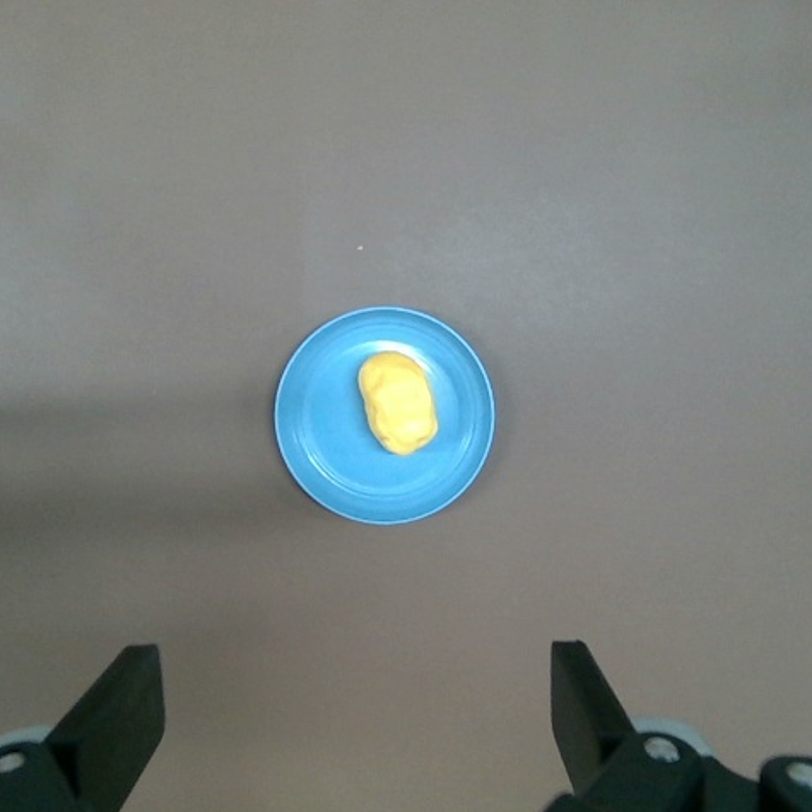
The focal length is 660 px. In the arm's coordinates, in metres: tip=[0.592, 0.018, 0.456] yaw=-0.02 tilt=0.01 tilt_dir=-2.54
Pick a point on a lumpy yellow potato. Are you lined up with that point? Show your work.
Lumpy yellow potato: at (394, 385)
Spot straight below the gripper: (387, 424)
Offset right in the picture ≈ 0.006 m
Offset up in the picture ≈ 0.034 m
Picture right, in the arm's axes = (cos(yaw), sin(yaw)) = (cos(-0.02), sin(-0.02)) = (1.000, -0.020)
Picture up, in the arm's axes = (-sin(yaw), cos(yaw)) = (0.020, 1.000)
Move = offset right × picture right + offset up × picture up = 0.006 × (1.000, -0.020) + 0.034 × (0.020, 1.000) = (0.007, 0.034) m
Goal = tip + move = (0.592, 0.018) + (0.007, 0.034) = (0.599, 0.052) m
Distance to move = √(0.007² + 0.034²) = 0.035 m
Lined up (within 0.02 m)? 0.035 ≥ 0.02, so no
